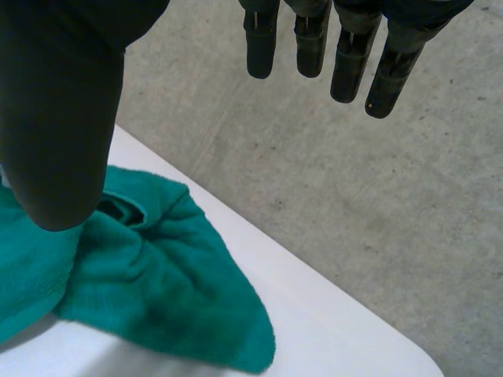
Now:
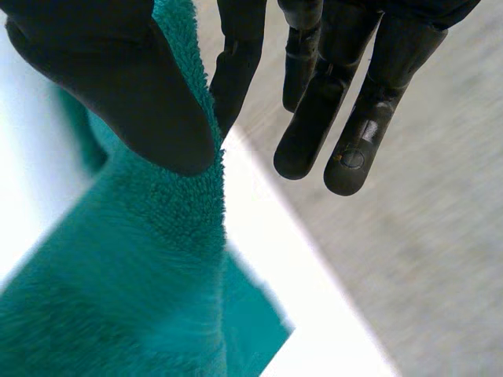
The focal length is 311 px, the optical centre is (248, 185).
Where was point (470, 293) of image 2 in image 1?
[435, 236]
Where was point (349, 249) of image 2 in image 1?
[325, 238]
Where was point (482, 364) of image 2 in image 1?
[465, 290]
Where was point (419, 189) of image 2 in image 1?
[363, 165]
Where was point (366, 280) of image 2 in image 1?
[350, 260]
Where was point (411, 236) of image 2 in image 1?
[372, 207]
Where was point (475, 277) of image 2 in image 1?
[434, 221]
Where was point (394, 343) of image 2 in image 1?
[393, 305]
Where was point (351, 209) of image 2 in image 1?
[313, 202]
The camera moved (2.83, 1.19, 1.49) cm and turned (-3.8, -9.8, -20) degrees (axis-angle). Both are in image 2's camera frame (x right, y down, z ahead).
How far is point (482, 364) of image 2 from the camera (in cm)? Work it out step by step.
Same point in image 1: (465, 290)
Lens distortion: small
With the camera's turn undone = (465, 290) rotated by (3.8, 9.8, 20) degrees = (492, 364)
Shift in x = 492 - 482 = 10 px
Pixels from centre = 492 - 248 = 244 px
Depth = (focal length × move right - pixels from centre × move ahead) / shift = (311 × 2.83 - 244 × 1.49) / 10 = (880.13 - 363.56) / 10 = 516.57 / 10 = 51.7 cm
